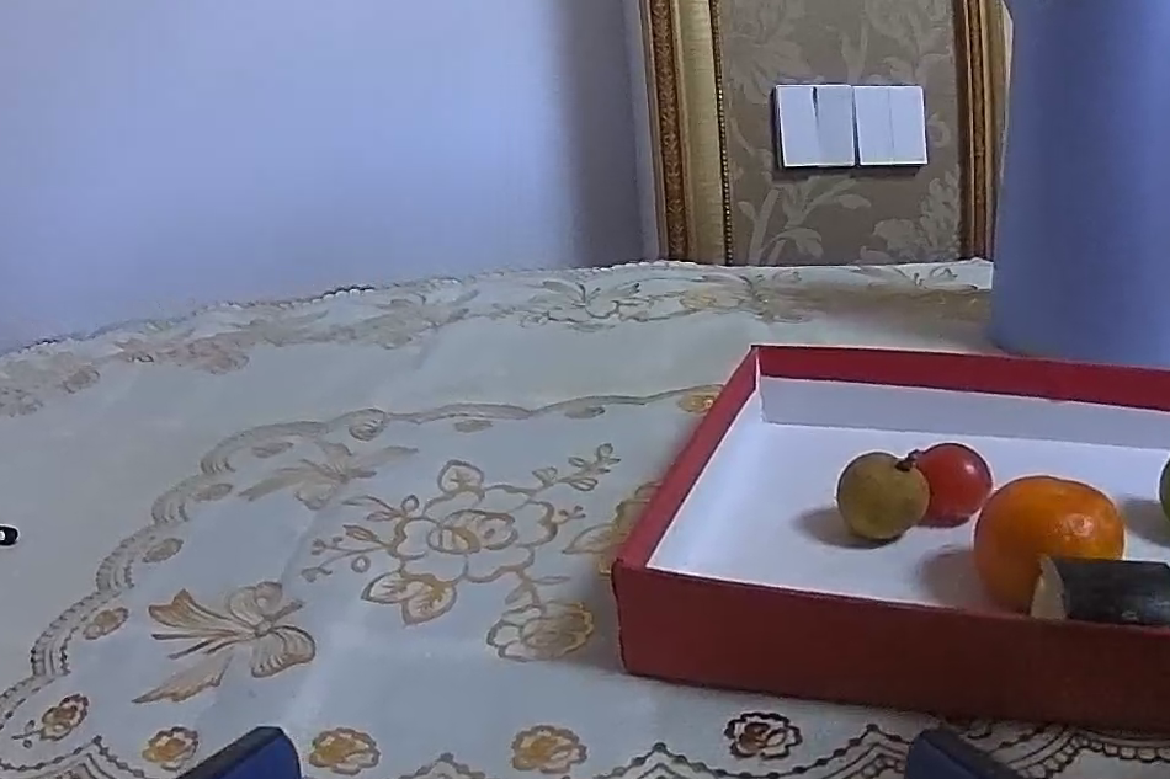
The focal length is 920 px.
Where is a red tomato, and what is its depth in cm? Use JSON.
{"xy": [961, 481], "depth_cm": 29.0}
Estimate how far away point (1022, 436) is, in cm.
35.4
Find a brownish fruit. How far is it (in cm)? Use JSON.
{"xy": [878, 492], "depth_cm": 28.4}
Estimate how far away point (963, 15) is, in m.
0.859
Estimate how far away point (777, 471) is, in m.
0.349
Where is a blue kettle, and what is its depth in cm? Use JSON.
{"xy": [1125, 247], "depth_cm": 39.8}
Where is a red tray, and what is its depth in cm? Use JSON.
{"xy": [735, 608], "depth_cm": 22.2}
